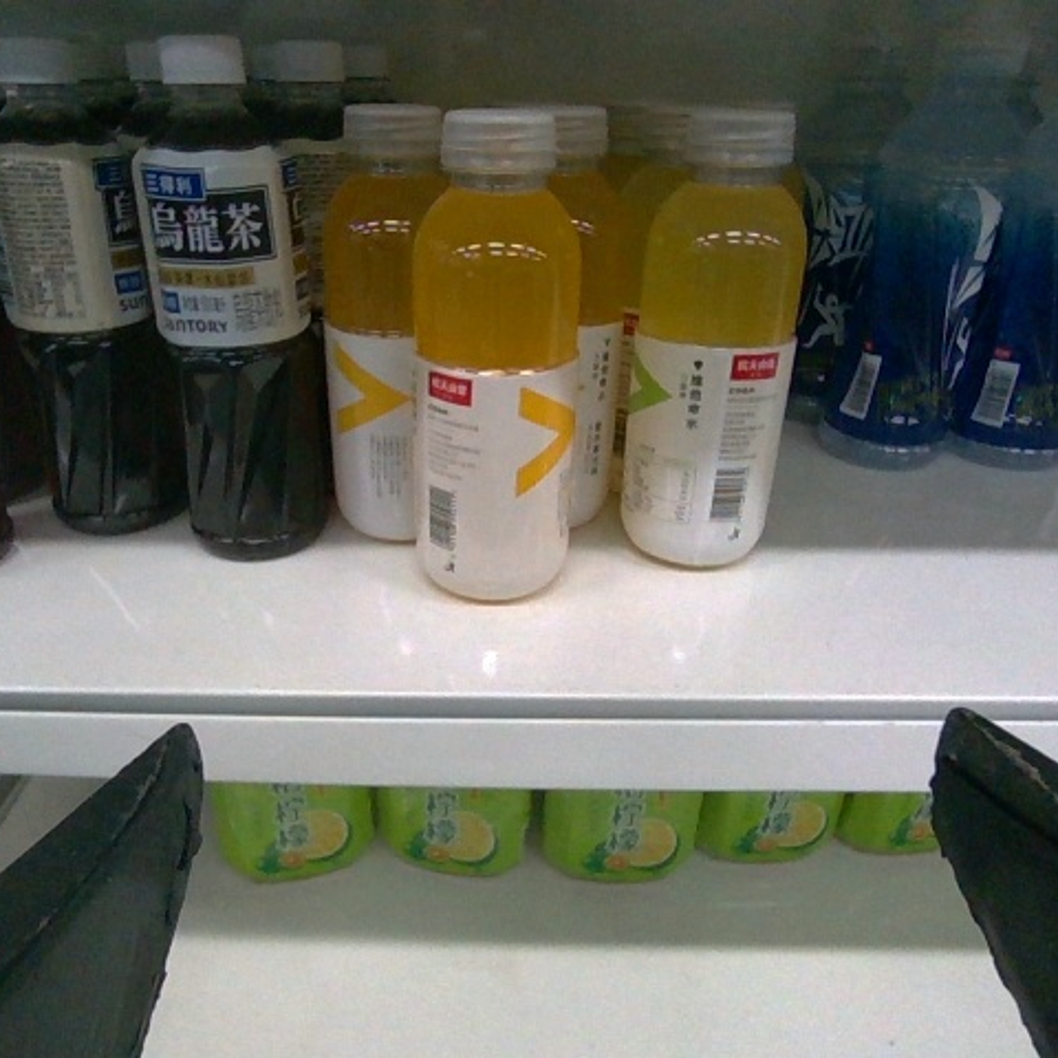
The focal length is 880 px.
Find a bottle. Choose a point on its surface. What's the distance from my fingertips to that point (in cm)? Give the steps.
Where the fingertips would meet: pixel (560, 746), depth ≈ 10.1 cm
Bottle: pixel (497, 263), depth ≈ 31.2 cm
Forward = object depth - fingertip depth = 31.2 - 10.1 = 21.1 cm
Right of the fingertips ≈ -0.4 cm
Down from the fingertips ≈ -12.4 cm
Distance = √(forward² + right² + down²) = √(21.1² + (-0.4)² + (-12.4)²) = 24.5 cm
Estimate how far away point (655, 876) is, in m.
0.56
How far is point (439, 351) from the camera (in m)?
0.33
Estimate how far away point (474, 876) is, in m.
0.57
